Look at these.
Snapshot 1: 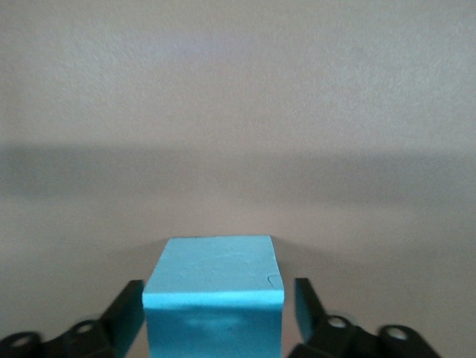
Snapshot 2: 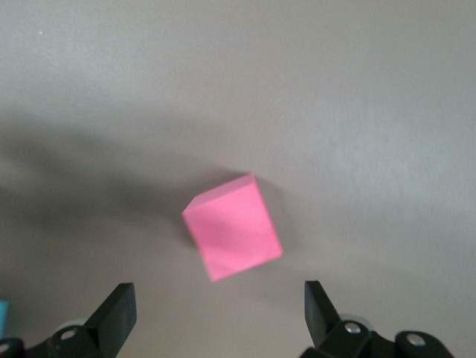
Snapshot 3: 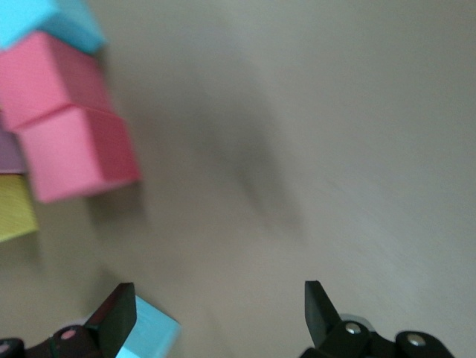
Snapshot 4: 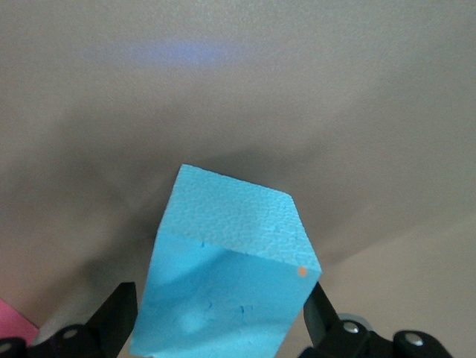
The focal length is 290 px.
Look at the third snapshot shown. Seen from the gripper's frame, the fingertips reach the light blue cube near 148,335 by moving 65 mm left, 78 mm down and 68 mm forward.
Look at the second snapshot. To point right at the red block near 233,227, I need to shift 6 mm right and 18 mm up.
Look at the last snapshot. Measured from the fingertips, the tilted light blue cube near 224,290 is 68 mm away.
